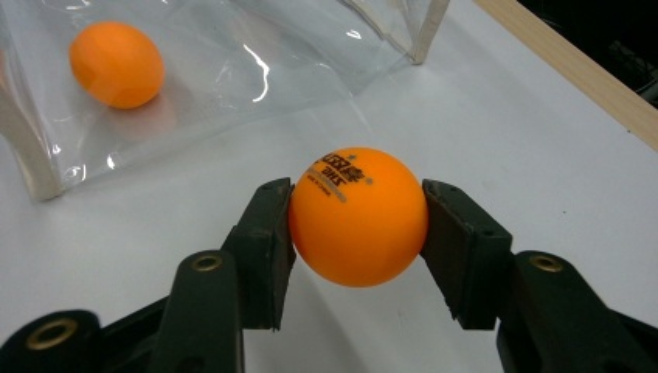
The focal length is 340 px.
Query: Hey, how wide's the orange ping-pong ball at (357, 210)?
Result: About 3.2cm
